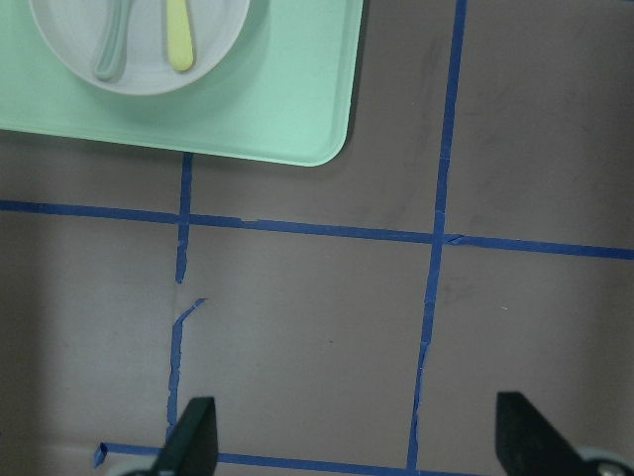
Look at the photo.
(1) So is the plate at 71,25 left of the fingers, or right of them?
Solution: Left
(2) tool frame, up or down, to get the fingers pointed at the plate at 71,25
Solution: Up
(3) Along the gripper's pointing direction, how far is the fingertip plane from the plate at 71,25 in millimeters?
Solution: 285 mm
